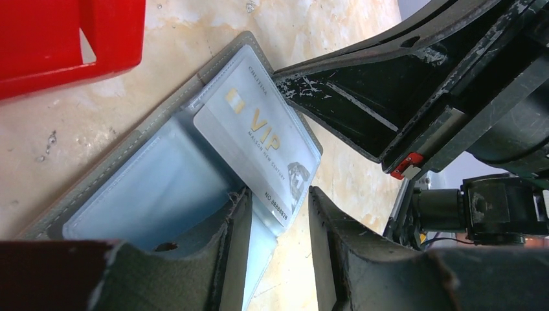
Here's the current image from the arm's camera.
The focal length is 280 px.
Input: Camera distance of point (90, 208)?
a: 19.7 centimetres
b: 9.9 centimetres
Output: b
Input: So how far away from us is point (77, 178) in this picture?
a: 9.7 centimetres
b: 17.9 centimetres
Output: a
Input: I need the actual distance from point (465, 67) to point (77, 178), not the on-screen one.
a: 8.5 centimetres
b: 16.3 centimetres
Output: b
